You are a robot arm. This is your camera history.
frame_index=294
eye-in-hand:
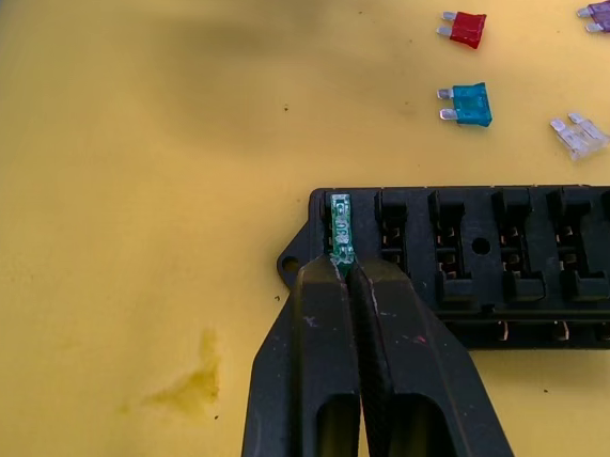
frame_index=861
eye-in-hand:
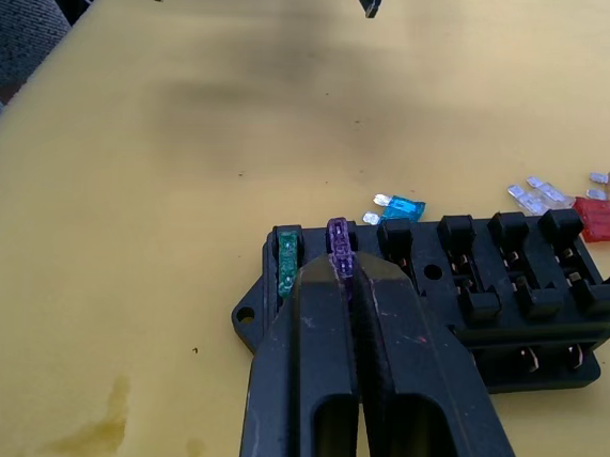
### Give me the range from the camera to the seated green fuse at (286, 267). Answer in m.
Maybe 0.124 metres.

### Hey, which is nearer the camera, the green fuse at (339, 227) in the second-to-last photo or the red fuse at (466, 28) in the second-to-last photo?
Closer: the green fuse

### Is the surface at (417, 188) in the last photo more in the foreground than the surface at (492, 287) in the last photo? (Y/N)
N

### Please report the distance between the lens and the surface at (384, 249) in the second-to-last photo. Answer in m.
It's 0.125 metres away.

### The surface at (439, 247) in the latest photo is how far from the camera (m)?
0.135 metres.

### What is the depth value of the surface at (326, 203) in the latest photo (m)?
It's 0.172 metres away.

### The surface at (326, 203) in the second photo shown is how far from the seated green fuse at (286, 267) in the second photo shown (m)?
Best guess: 0.055 metres.

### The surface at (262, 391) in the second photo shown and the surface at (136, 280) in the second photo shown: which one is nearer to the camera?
the surface at (262, 391) in the second photo shown

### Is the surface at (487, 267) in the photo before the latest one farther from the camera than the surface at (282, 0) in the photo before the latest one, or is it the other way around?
The surface at (282, 0) in the photo before the latest one, by depth.

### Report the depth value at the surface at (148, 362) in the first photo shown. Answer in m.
Somewhere near 0.120 metres.

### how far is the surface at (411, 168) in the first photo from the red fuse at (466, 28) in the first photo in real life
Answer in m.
Estimated: 0.082 metres.

